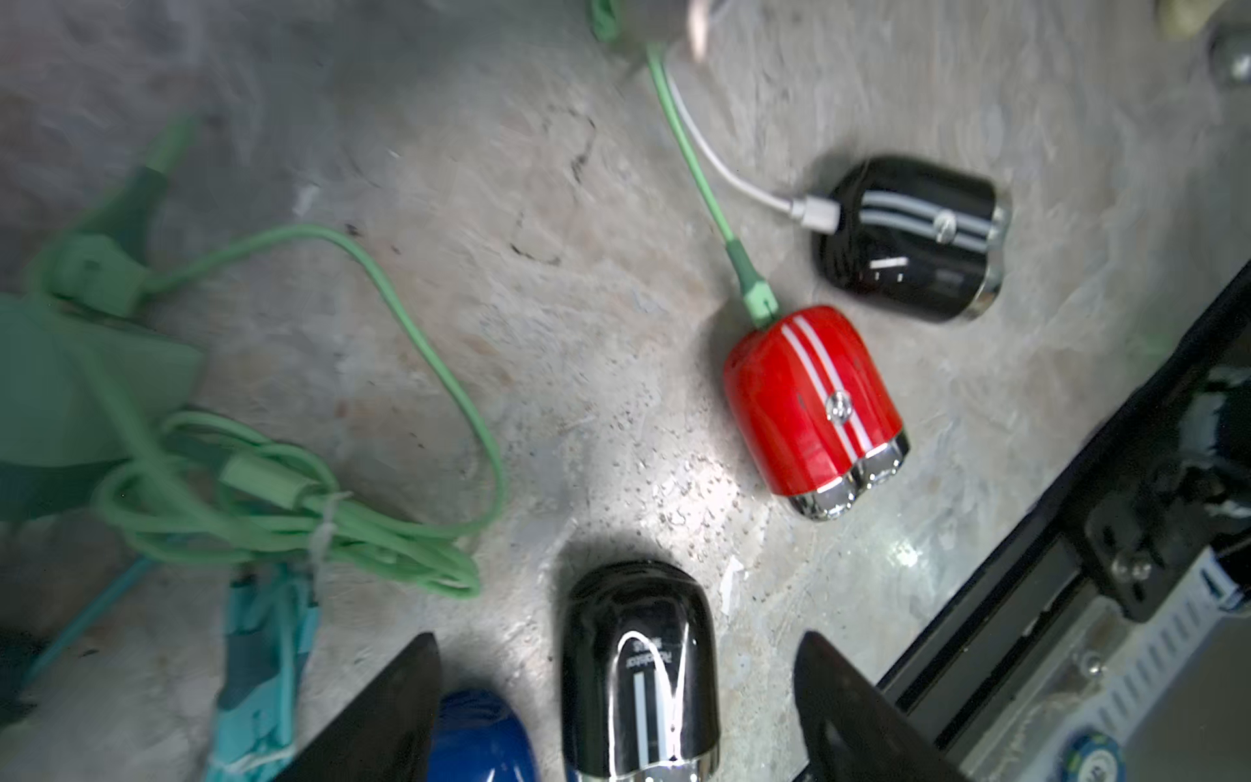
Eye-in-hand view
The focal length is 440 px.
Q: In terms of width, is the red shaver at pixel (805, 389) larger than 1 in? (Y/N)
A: Y
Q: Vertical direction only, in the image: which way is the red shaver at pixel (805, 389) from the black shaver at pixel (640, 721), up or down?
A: Up
